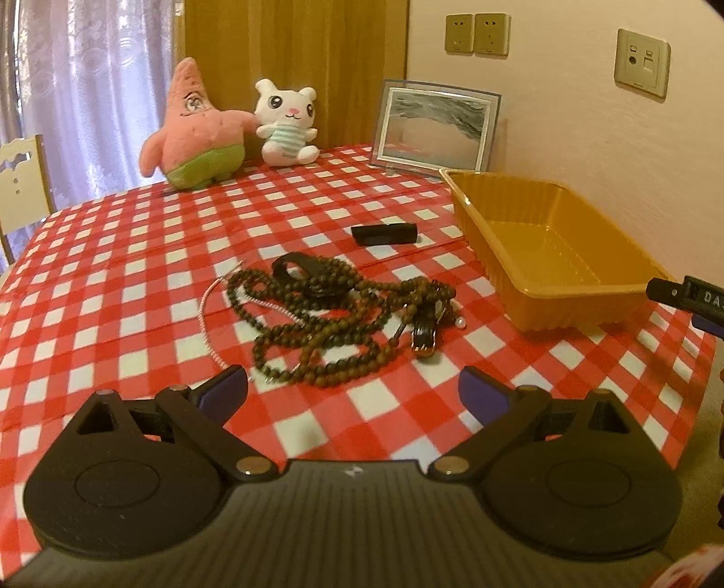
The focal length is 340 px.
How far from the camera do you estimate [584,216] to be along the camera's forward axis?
0.359 metres

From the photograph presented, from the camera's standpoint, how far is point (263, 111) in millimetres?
541

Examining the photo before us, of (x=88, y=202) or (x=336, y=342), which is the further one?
(x=88, y=202)

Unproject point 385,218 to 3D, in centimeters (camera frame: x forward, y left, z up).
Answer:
(43.4, -4.1, 8.9)

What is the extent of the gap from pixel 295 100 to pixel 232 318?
463 mm

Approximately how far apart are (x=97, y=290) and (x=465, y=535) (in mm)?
396

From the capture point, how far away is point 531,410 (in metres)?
0.077

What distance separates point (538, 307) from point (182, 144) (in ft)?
1.751

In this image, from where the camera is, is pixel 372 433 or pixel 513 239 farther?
pixel 513 239

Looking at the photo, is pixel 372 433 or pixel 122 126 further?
pixel 122 126

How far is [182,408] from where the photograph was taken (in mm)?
79

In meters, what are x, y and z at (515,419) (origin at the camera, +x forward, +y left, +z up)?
(0.074, -0.041, -0.034)

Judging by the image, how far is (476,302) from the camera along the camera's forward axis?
0.969ft

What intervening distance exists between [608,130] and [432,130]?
29.5 cm

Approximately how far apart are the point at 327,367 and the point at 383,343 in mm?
51

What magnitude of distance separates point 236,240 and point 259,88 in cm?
37.0

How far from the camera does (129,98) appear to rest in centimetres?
99.8

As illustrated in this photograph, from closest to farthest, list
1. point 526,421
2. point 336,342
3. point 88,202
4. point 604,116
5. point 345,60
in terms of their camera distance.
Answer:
point 526,421 < point 336,342 < point 604,116 < point 88,202 < point 345,60

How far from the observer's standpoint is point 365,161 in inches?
25.11

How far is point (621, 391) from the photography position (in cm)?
20.0

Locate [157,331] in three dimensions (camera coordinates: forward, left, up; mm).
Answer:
(257, 171, -39)

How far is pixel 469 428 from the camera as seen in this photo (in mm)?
192

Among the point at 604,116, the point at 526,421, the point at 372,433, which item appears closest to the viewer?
the point at 526,421
